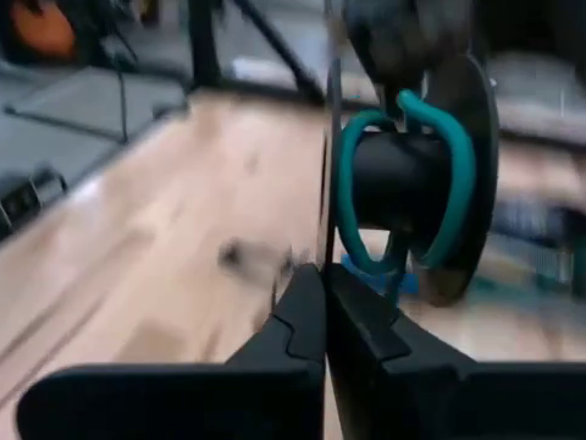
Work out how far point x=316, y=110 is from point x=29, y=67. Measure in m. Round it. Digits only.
3.24

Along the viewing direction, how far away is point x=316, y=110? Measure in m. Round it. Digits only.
0.72

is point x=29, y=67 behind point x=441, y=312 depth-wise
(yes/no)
Yes

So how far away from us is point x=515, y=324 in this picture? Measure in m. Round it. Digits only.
0.37

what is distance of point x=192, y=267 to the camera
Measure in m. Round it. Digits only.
0.39

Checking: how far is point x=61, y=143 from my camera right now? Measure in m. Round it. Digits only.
2.13

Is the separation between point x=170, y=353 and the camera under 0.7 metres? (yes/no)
Yes

